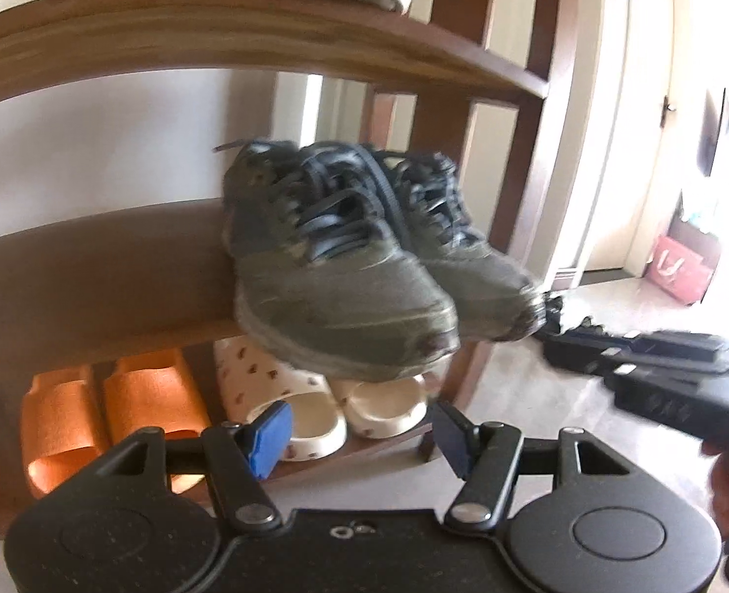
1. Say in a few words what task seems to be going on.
Arranging shoes on a rack
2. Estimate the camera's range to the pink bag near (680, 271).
about 1.332m
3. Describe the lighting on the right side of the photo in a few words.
Bright and washed out
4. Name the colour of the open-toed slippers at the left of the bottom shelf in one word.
Orange
